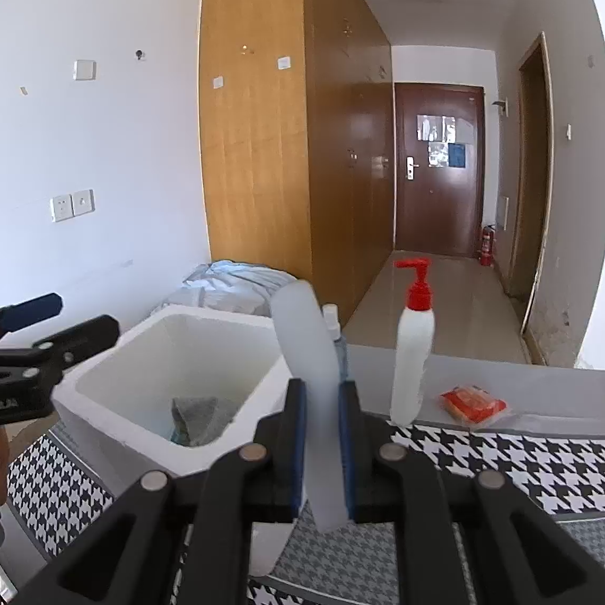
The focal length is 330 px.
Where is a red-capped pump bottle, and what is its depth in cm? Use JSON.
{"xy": [414, 343], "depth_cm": 32.6}
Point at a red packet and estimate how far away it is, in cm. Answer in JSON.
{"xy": [474, 403], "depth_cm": 36.1}
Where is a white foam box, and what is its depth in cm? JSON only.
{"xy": [124, 421], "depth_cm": 16.4}
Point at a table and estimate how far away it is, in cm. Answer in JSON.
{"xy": [560, 389], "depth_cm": 38.5}
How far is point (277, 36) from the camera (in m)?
1.068
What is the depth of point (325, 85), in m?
1.328
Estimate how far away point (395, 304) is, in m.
2.446
